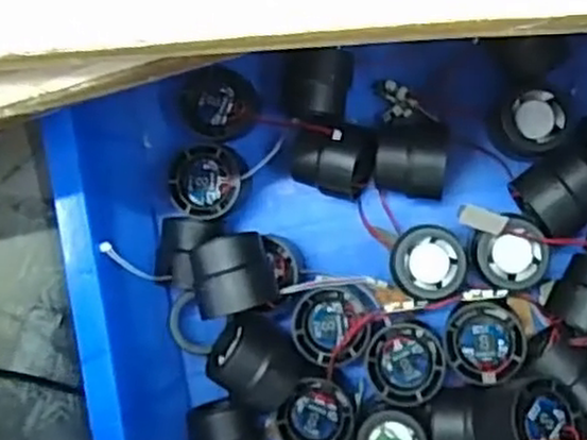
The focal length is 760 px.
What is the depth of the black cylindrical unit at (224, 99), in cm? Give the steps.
Edge pixels: (177, 102), (260, 102)
Real size ~ 6.1 cm
Size in pixels = 260 - 177 = 83 px
Distance from the camera = focal length * real size / size in pixels = 760 * 6.1 / 83 = 55.9 cm
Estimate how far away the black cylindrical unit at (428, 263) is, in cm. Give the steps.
Edge pixels: (389, 263), (467, 263)
Real size ~ 5.4 cm
Size in pixels = 467 - 389 = 78 px
Distance from the camera = focal length * real size / size in pixels = 760 * 5.4 / 78 = 52.6 cm
